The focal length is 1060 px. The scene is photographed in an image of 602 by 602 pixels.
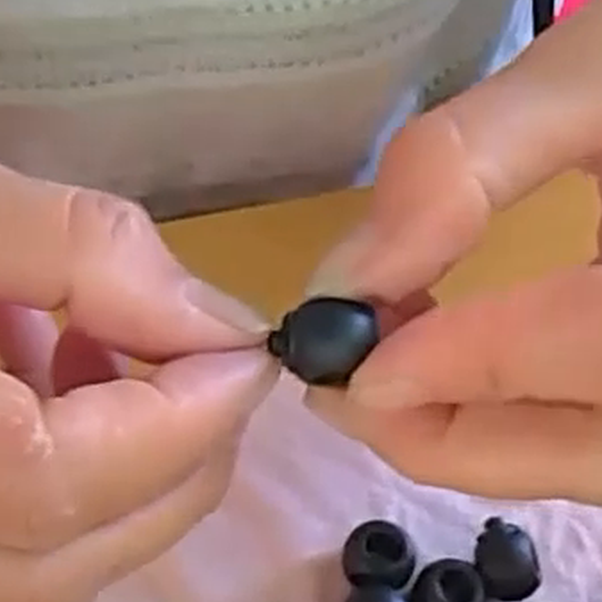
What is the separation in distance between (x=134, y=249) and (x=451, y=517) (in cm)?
11.2

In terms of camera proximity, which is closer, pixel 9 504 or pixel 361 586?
pixel 9 504

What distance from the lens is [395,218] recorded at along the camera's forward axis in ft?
0.539

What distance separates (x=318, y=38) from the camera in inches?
10.65

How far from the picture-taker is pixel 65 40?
0.262 m

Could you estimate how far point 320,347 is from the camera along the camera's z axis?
16.5cm

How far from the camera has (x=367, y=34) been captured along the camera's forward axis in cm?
27.2

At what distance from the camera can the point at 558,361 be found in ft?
0.486

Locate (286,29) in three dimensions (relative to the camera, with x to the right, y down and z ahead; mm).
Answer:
(-4, -65, 268)

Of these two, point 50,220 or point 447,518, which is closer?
point 50,220

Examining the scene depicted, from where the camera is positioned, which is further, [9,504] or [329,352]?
[329,352]

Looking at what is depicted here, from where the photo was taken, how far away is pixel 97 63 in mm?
269

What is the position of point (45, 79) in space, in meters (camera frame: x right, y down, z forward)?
(-0.064, -0.055, 0.271)

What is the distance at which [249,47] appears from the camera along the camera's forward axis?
0.891 ft

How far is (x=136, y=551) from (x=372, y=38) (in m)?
0.162

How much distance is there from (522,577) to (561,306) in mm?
92

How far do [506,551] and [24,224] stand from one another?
0.123 m

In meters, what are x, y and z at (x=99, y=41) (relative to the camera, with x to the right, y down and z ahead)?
(-0.049, -0.062, 0.264)

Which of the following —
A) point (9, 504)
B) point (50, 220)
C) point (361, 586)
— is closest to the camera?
point (9, 504)

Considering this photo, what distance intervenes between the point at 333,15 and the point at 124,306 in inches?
5.19

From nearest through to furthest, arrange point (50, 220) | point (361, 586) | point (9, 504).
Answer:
point (9, 504) < point (50, 220) < point (361, 586)

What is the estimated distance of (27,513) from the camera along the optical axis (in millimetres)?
135

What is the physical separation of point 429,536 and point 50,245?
0.390 feet
